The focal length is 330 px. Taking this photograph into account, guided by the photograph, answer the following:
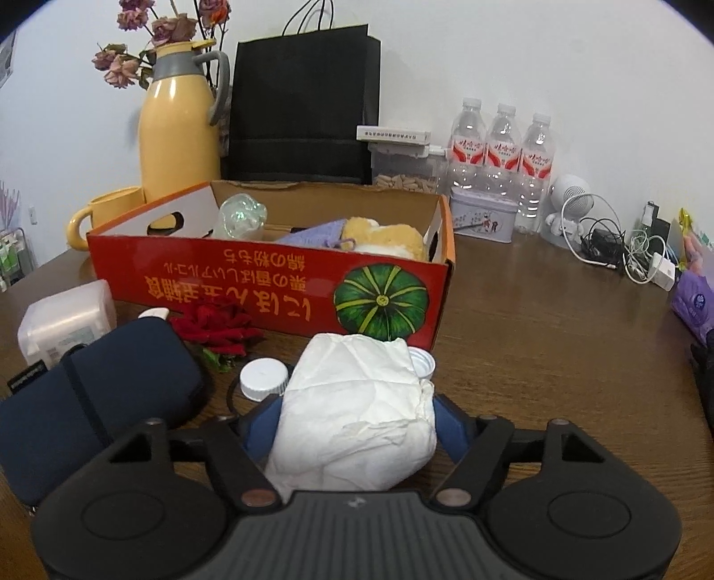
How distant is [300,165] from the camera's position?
509 mm

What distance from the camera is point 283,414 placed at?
126 mm

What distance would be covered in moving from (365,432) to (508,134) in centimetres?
56.9

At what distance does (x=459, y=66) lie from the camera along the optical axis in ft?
1.456

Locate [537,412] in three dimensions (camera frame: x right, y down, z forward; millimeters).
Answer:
(115, 58, 185)

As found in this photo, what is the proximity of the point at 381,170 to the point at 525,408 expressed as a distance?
0.412 m

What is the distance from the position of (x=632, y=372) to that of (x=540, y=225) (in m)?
0.401

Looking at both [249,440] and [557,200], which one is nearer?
[249,440]

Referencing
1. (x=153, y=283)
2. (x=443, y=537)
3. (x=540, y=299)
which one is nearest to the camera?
(x=443, y=537)

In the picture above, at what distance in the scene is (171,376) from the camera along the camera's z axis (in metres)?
0.158

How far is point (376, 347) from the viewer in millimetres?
169

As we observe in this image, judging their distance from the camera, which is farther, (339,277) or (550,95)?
(550,95)

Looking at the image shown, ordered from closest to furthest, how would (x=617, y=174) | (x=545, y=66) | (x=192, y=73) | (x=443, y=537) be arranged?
1. (x=443, y=537)
2. (x=192, y=73)
3. (x=545, y=66)
4. (x=617, y=174)

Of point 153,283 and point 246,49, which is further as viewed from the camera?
point 246,49

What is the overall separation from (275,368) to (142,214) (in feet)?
0.883

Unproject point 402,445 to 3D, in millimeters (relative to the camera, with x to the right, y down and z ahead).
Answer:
(17, 45, 116)

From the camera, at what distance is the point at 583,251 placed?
493 millimetres

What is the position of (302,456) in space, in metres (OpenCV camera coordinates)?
(-0.020, 0.049, 0.113)

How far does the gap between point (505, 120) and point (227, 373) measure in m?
0.573

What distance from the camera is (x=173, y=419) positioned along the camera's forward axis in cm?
15.3

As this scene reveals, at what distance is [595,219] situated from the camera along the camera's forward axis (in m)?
0.477

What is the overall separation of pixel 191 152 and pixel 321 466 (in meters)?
0.495

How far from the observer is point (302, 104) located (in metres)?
0.456
